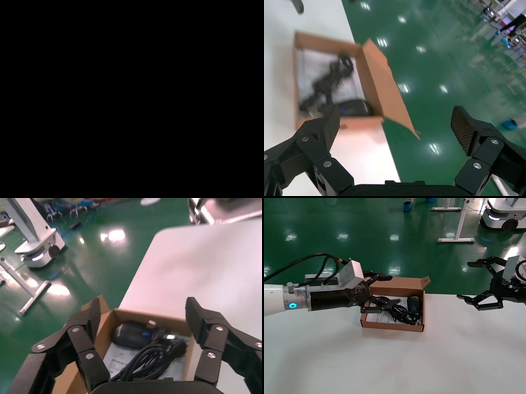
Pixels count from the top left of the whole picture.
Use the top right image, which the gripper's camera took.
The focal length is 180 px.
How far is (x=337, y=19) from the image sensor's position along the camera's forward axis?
0.567 m

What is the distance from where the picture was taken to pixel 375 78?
468mm

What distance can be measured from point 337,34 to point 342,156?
1.195ft

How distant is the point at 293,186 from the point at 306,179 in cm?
2.2

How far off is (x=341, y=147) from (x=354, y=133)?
4.2 centimetres

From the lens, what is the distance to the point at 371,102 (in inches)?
17.34

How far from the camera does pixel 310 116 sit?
1.145 ft

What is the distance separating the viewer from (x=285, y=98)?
0.352m

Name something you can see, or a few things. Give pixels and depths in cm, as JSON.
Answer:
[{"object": "box", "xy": [374, 77], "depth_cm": 46.9}]

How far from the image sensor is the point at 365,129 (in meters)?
0.402

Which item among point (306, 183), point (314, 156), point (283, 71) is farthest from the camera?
point (283, 71)

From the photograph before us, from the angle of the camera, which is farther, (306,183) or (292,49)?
(292,49)

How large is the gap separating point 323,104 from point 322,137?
0.949 ft

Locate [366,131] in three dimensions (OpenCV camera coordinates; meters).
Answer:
(-0.065, 0.077, 0.401)

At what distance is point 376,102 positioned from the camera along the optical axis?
432 millimetres

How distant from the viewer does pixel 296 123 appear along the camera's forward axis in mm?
329

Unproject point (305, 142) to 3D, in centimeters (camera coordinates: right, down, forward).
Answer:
(-4.9, 2.5, 9.5)
